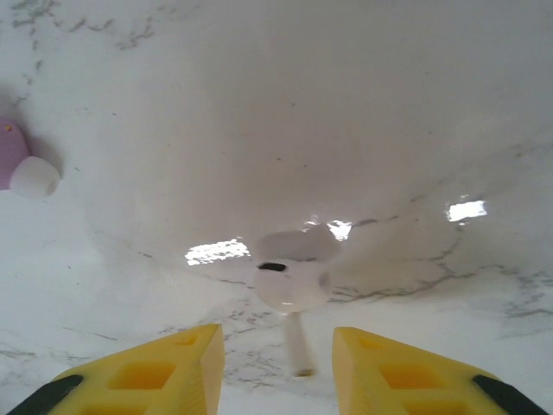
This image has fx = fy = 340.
- real distance the purple earbud @ (12, 153) to the white earbud @ (289, 282): 86 mm
- the white earbud @ (289, 282)/the surface at (473, 90) closer to camera: The surface at (473, 90)
- 3D dist the surface at (473, 90) to the surface at (533, 213): 33 mm
